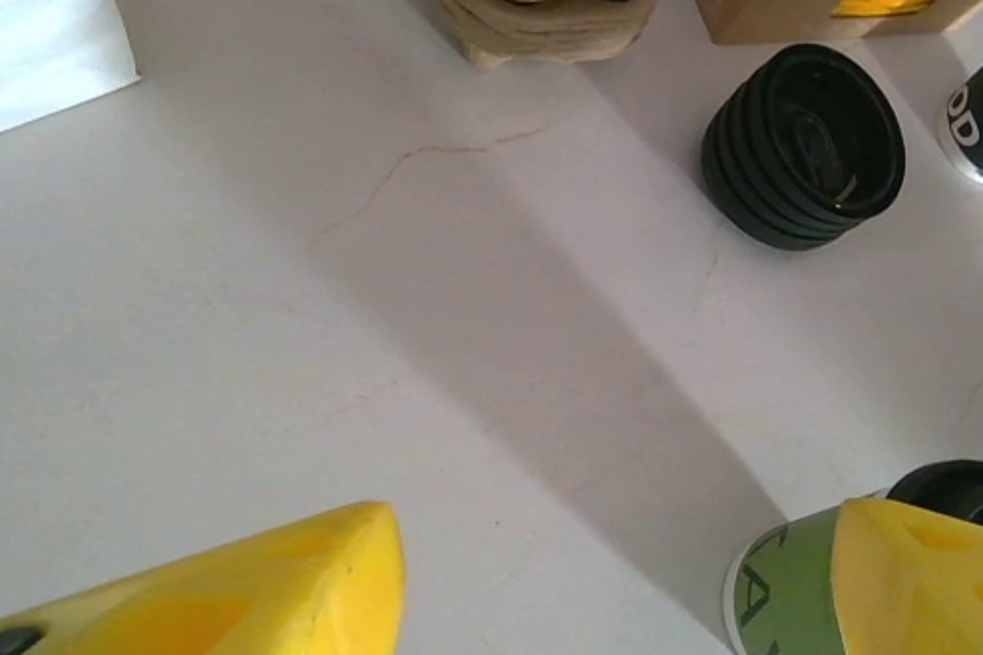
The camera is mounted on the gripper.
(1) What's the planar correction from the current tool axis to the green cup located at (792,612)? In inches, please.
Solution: 2.5 inches right and 6.4 inches down
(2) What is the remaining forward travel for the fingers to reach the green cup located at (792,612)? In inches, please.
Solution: About 4.9 inches
